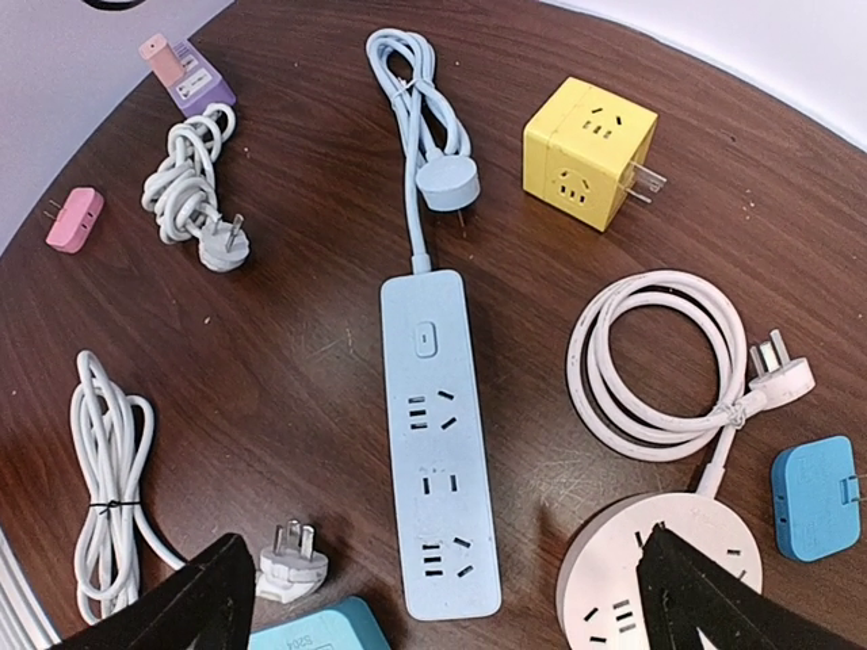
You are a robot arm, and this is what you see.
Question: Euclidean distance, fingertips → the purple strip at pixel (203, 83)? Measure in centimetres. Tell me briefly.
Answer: Close to 43.5 centimeters.

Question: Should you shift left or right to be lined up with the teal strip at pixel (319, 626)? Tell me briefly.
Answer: My answer: left.

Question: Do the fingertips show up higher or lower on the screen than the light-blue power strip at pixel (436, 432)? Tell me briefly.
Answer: In the frame, the fingertips appear lower than the light-blue power strip at pixel (436, 432).

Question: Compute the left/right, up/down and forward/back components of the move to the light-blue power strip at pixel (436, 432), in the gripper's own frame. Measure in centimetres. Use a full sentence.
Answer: You'd move 0.4 centimeters to the left, 4.5 centimeters down and 11.0 centimeters forward.

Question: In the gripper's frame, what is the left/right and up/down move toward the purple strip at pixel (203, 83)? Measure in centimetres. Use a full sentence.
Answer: The gripper should go 22.1 centimeters to the left and 15.0 centimeters up.

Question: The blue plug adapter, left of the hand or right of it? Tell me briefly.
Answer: Easy: right.

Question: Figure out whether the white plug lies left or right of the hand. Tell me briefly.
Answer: Left, judging by the image.

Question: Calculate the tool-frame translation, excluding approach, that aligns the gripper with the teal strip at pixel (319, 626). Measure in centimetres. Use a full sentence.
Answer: It's 6.0 centimeters to the left and 11.8 centimeters down in the gripper's frame.

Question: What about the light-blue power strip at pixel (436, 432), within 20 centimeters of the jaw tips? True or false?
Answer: True

